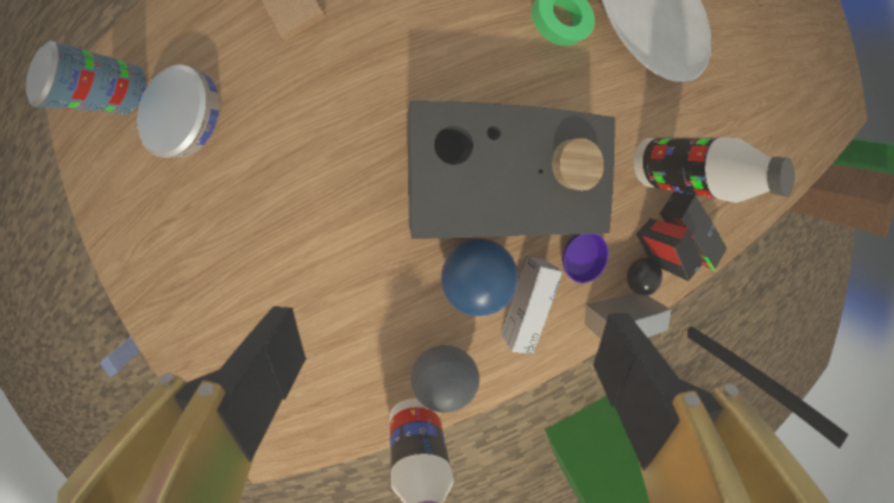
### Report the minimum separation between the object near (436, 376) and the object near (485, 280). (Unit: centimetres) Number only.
4

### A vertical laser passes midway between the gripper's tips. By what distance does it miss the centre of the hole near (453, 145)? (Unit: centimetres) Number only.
7

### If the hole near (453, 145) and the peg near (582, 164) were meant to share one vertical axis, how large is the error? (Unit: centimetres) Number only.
10

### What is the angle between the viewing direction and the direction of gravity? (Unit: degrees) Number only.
17

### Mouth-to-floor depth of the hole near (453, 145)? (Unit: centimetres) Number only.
4

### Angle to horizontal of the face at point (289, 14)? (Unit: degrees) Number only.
0

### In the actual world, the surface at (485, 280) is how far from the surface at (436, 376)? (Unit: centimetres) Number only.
10

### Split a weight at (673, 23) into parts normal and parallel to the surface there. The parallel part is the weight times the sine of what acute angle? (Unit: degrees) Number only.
0

